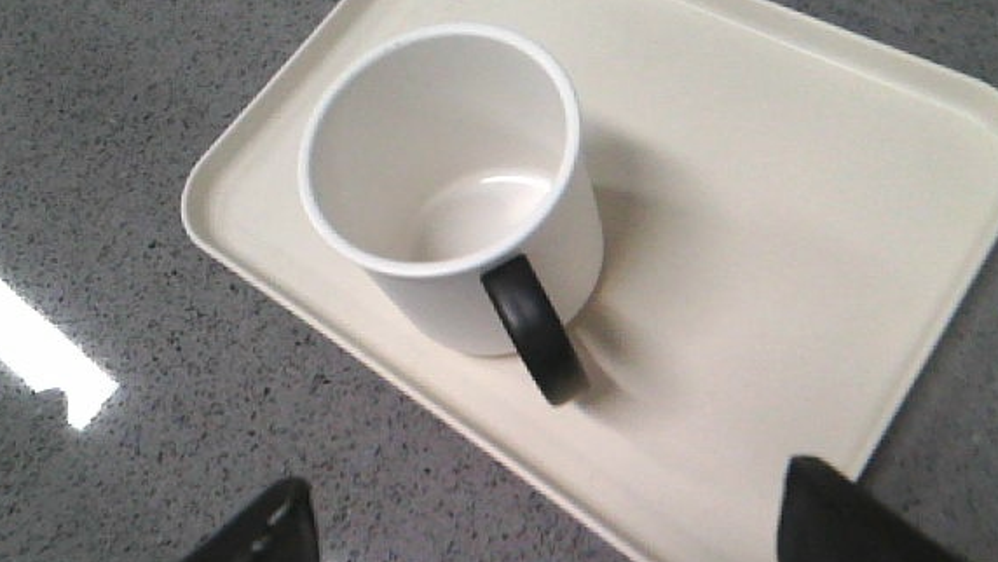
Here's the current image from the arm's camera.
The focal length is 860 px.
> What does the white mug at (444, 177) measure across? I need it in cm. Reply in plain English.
11.3cm or so.
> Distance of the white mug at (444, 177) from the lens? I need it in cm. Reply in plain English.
About 35.2cm from the camera.
